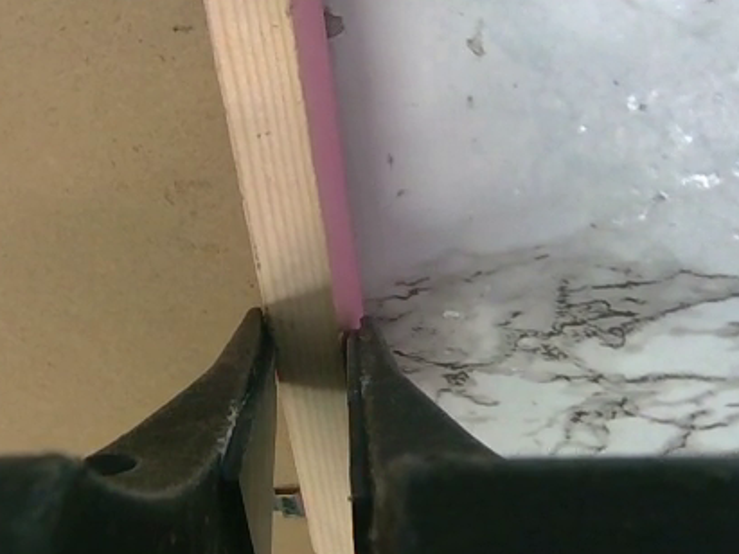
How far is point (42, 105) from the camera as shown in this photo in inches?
5.98

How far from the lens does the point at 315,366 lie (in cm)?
15.1

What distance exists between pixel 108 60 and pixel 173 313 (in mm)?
63

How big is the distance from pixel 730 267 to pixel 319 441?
9.5 centimetres

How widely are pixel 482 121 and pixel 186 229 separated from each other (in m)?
0.07

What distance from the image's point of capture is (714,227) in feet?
0.46

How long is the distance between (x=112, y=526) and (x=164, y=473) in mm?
23

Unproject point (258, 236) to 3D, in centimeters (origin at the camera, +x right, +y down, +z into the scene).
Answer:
(-2.2, -0.8, 14.0)

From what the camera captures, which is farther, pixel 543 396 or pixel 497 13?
pixel 543 396

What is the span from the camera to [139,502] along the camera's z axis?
44 mm

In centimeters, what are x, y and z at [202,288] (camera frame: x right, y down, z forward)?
(-4.1, 0.3, 17.0)

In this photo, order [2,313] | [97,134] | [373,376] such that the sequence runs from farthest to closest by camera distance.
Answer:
[2,313] > [97,134] > [373,376]

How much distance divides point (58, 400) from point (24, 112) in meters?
0.08

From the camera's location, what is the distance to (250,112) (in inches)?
5.12

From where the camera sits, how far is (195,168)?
0.507 feet

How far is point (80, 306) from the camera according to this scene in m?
0.18

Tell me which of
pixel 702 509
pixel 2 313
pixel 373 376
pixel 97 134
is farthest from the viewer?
pixel 2 313

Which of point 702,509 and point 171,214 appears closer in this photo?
point 702,509

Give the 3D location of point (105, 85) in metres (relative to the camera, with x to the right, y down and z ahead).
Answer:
(-0.057, -0.041, 0.148)

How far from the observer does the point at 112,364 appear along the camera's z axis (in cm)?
18.7

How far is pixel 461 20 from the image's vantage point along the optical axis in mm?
129

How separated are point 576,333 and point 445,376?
0.03 meters

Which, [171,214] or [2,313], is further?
[2,313]
